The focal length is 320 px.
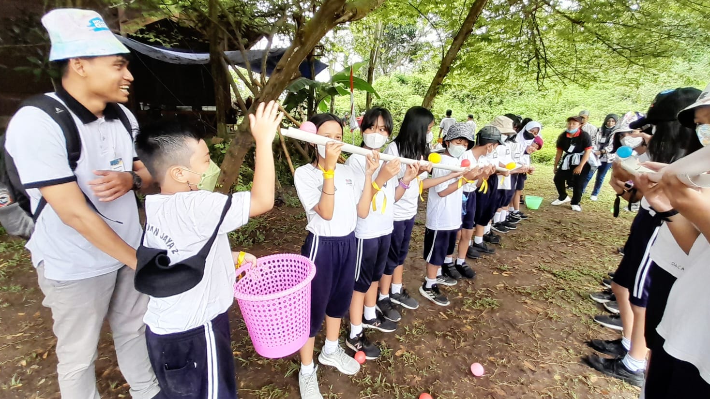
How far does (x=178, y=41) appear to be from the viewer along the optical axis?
8.49 m

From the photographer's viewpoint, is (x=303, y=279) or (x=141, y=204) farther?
(x=141, y=204)

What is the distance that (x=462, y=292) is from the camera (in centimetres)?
372

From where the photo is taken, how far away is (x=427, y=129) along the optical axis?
111 inches

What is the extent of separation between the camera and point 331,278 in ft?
7.08

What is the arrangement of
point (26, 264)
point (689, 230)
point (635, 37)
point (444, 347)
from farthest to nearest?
point (635, 37), point (26, 264), point (444, 347), point (689, 230)

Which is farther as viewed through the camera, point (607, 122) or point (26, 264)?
point (607, 122)

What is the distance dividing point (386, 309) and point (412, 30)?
21307 mm

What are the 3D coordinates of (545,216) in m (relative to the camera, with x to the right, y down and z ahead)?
(3.86, 0.34, 6.47)

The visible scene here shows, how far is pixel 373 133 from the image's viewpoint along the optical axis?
2.44m

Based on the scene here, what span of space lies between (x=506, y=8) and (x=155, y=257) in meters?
6.86

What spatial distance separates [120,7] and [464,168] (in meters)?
6.78

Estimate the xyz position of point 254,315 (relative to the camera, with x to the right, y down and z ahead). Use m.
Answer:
(-0.54, 0.62, 1.75)

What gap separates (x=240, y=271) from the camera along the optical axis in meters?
1.97

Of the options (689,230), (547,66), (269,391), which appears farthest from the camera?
(547,66)

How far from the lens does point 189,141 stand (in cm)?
148

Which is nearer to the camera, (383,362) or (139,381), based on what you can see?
(139,381)

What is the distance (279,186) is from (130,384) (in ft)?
14.8

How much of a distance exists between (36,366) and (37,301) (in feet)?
3.65

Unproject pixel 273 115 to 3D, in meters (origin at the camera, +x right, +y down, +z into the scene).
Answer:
(-0.38, -0.39, 1.49)

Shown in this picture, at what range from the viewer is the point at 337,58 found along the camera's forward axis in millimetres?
10030

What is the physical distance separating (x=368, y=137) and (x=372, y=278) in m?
1.13

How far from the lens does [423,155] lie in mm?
2846
